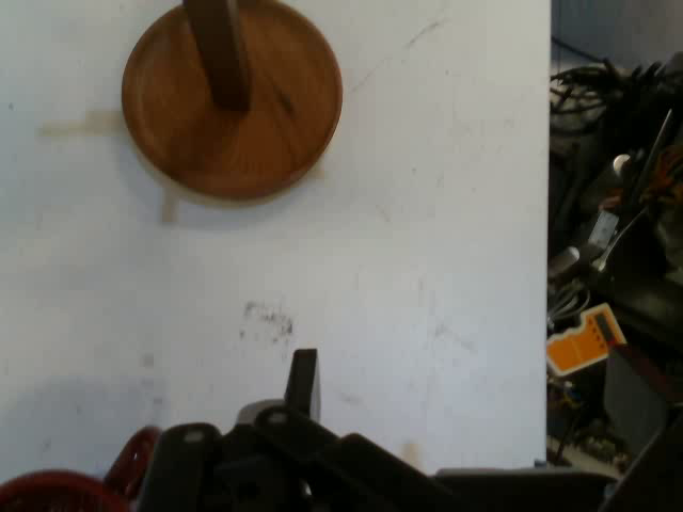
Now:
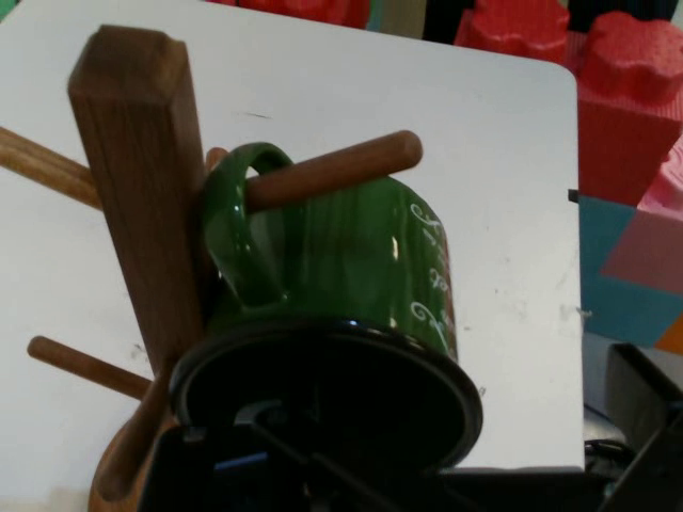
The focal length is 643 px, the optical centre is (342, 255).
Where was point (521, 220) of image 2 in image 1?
out of view
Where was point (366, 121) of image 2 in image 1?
out of view
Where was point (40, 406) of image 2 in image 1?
[55, 46]
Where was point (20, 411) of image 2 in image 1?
[39, 52]
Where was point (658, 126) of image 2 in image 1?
out of view
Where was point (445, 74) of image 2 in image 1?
out of view
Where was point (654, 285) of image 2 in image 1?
out of view
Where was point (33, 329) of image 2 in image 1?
out of view
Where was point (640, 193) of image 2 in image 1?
out of view
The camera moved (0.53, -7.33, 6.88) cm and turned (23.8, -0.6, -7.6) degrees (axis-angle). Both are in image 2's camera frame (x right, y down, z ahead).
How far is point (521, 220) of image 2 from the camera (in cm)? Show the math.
Match in image 1: out of view, so can't triangulate
Depth by eye: about 54.6 cm
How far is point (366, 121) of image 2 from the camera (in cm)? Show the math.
Match in image 1: out of view, so can't triangulate
Depth by eye: about 61.4 cm
